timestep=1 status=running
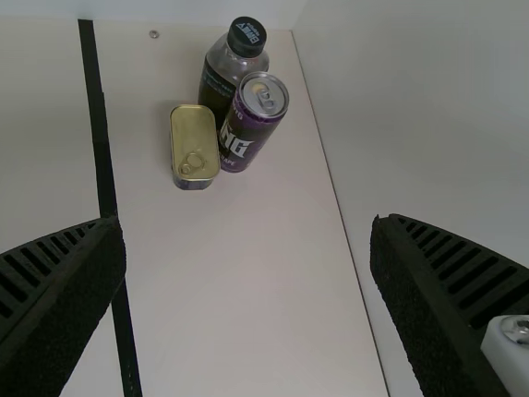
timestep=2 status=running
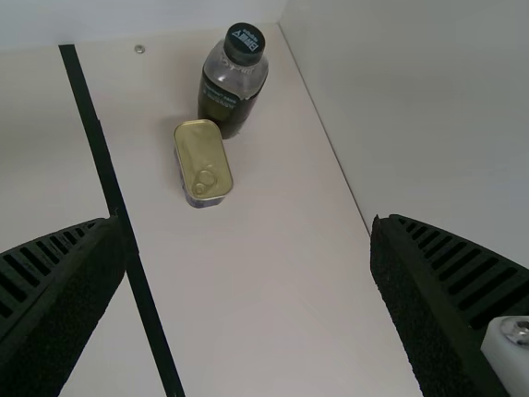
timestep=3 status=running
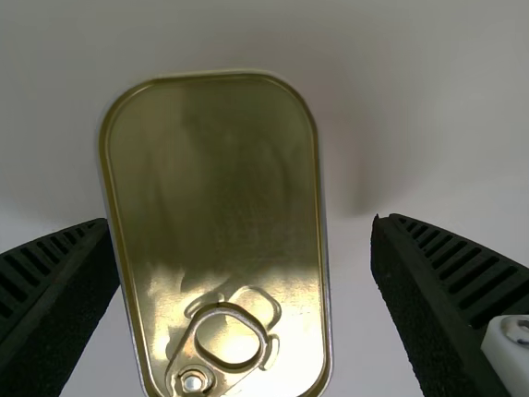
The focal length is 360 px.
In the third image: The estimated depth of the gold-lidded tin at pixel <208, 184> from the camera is 93 mm.
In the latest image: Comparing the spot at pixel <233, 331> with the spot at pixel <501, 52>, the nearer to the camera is the spot at pixel <233, 331>.
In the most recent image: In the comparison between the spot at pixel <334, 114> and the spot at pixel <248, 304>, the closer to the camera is the spot at pixel <248, 304>.
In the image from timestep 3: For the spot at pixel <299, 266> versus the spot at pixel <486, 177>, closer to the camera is the spot at pixel <299, 266>.
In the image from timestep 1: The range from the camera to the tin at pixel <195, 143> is 447 mm.
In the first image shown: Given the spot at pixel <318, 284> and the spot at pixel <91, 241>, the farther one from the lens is the spot at pixel <318, 284>.
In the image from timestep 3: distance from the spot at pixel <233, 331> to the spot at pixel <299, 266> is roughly 27 mm
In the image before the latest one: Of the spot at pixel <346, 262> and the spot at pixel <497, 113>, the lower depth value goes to the spot at pixel <497, 113>.
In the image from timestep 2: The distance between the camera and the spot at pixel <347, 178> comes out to 537 mm.
